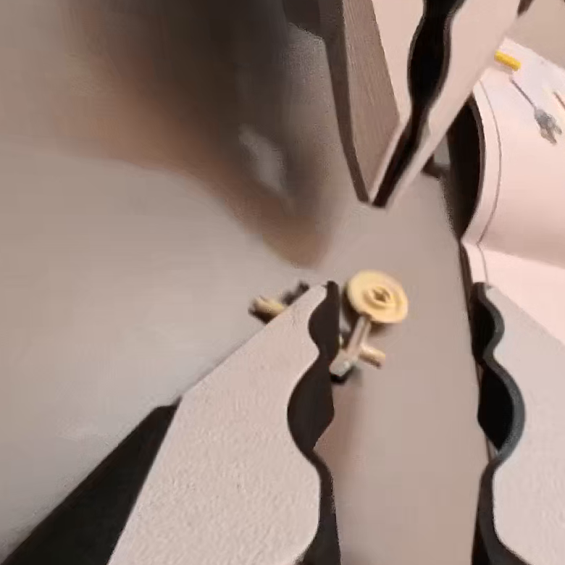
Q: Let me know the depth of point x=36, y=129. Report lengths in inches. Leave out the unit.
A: 6.7
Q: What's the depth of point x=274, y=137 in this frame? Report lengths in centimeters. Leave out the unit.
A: 20.2
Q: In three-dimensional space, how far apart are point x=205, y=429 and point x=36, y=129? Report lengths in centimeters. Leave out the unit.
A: 11.1
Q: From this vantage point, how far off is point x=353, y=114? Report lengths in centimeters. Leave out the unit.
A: 15.4
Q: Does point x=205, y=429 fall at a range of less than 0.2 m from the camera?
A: Yep.
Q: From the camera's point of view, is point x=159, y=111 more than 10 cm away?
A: Yep.
